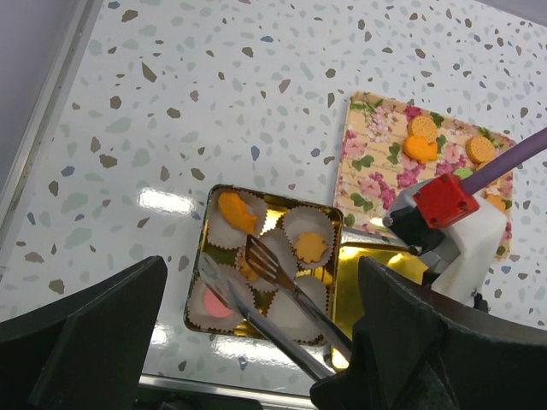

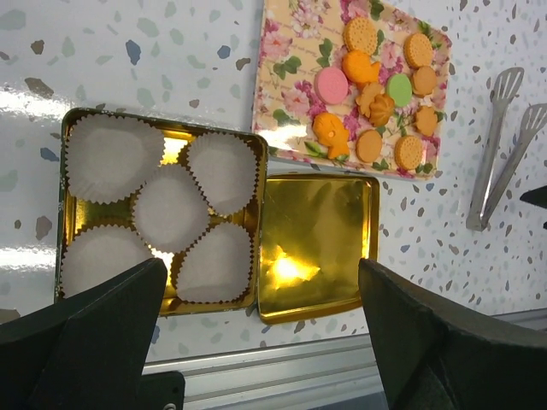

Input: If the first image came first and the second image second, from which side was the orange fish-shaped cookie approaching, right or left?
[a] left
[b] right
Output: b
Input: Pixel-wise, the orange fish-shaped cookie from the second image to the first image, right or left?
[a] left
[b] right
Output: b
